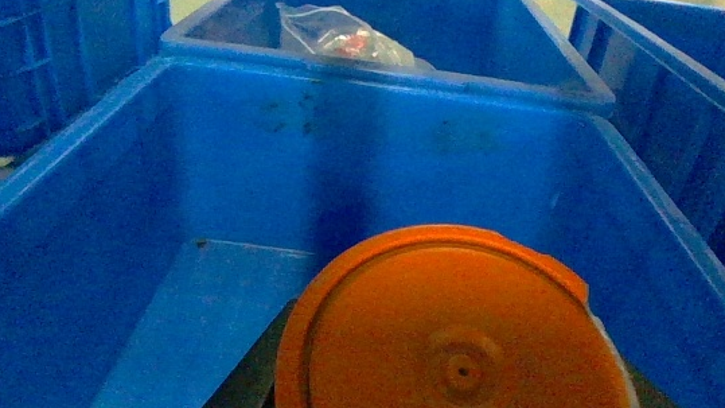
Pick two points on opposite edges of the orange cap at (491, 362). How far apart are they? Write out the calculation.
True span: about 4.2 cm
Edges: (277, 362), (616, 362)
Apparent span = 616 - 277 = 339 px
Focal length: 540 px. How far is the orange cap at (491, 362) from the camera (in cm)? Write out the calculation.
Distance from the camera = focal length * true span / apparent span = 540 * 4.2 / 339 = 6.7 cm
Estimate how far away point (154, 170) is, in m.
0.377
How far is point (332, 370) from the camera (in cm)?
6.6
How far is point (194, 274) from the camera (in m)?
0.434
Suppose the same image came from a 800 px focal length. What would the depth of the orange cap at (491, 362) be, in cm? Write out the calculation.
Distance from the camera = focal length * true span / apparent span = 800 * 4.2 / 339 = 9.9 cm
